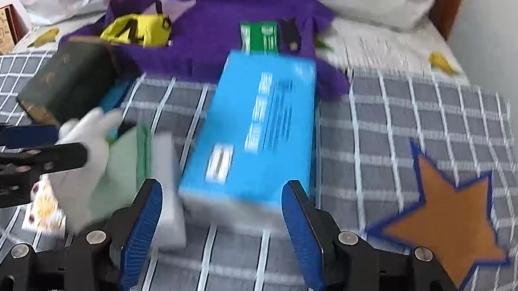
- How far back from the lens is the blue tissue pack? (Unit: inches) Leave out the unit.
= 7.4
- Quick check: the blue tissue pack wider than 6.9 inches? Yes or no?
= no
